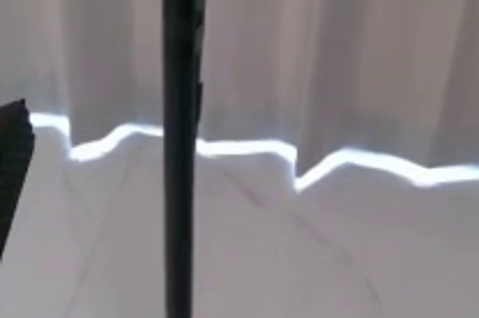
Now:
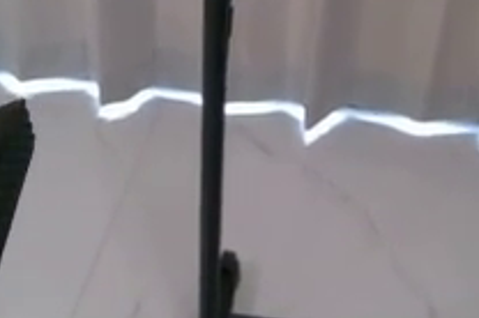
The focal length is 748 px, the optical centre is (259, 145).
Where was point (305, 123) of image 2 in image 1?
[296, 167]
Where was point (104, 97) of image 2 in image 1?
[76, 136]
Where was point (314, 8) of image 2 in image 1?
[309, 41]
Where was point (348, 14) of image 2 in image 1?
[347, 48]
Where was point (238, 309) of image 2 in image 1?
out of view
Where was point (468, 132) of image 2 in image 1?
out of view
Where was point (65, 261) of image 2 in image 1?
out of view
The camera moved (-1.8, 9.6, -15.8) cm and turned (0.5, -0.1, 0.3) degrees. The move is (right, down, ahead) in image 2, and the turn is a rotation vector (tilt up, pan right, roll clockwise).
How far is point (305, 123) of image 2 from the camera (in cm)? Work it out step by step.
Same point in image 1: (296, 167)
Lens distortion: small
Without the rotation = (296, 167) rotated by (-0.5, 0.1, -0.3) degrees = (297, 173)
Shift in y = 173 - 123 = 50 px
Pixels from centre = 173 - 145 = 28 px
Depth = (focal length * move down - pixels from centre * move ahead) / shift = (748 * 9.6 - 28 * (-15.8)) / 50 = (7180.8 - (-442.4)) / 50 = 7623.2 / 50 = 152.5 cm
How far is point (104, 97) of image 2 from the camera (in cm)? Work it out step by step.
Same point in image 1: (76, 136)
Lens distortion: small
Without the rotation = (76, 136) rotated by (-0.5, 0.1, -0.3) degrees = (77, 143)
Shift in y = 143 - 97 = 46 px
Pixels from centre = 143 - 145 = -2 px
Depth = (focal length * move down - pixels from centre * move ahead) / shift = (748 * 9.6 - (-2) * (-15.8)) / 46 = (7180.8 - 31.6) / 46 = 7149.2 / 46 = 155.4 cm
